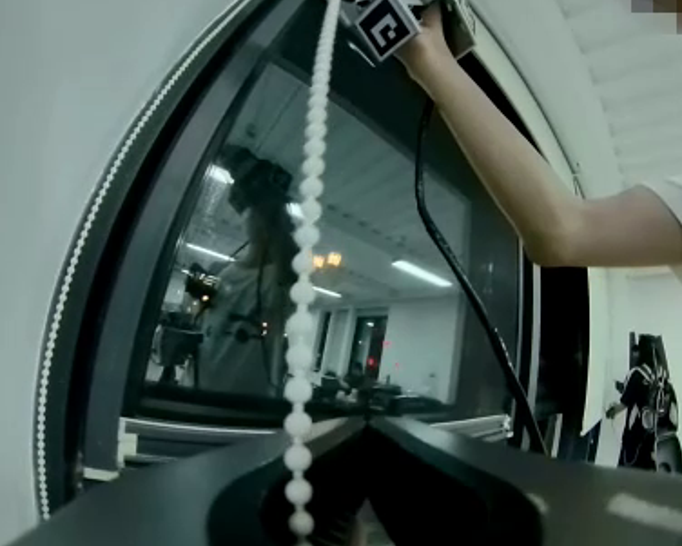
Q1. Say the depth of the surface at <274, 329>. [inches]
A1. 11.6

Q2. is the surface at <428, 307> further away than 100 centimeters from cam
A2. no

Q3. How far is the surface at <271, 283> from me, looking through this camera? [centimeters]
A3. 30.1

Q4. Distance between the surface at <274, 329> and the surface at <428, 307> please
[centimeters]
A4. 28.7

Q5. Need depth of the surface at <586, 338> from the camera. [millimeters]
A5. 976

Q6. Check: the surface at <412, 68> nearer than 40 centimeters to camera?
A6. yes

